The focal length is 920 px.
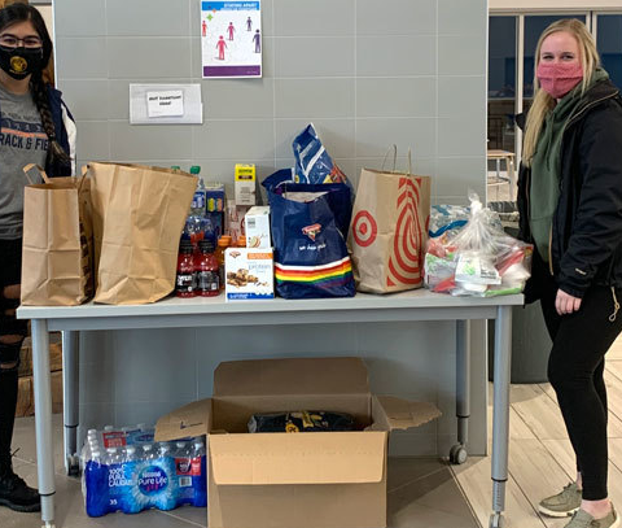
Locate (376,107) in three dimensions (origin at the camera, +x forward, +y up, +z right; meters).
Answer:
(3.18, 0.55, 0.23)

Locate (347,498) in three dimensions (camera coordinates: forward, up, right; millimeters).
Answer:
(2790, -705, 111)

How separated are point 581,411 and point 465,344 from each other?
25.9 inches

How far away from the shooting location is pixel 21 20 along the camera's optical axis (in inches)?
104

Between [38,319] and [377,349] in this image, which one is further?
[377,349]

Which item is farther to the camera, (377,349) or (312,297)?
(377,349)

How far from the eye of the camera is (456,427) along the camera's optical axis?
338 centimetres

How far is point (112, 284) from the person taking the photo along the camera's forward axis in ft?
8.45

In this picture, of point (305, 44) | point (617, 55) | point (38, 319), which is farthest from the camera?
point (617, 55)

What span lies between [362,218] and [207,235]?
1.58 ft

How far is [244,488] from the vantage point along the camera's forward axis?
110 inches

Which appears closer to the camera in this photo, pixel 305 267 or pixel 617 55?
pixel 305 267

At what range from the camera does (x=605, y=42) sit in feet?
42.1

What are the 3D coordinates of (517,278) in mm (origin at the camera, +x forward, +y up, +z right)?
(2625, -40, 589)

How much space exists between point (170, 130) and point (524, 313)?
6.26ft

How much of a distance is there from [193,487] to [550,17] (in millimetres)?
10547

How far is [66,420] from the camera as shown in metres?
3.28

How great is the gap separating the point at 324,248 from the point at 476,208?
0.45 meters

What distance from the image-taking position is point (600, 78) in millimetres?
2560

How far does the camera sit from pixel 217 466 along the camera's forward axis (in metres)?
2.66

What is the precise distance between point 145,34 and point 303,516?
166 cm

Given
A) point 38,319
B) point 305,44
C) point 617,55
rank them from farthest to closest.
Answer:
point 617,55 → point 305,44 → point 38,319

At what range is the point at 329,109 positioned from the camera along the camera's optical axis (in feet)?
10.4
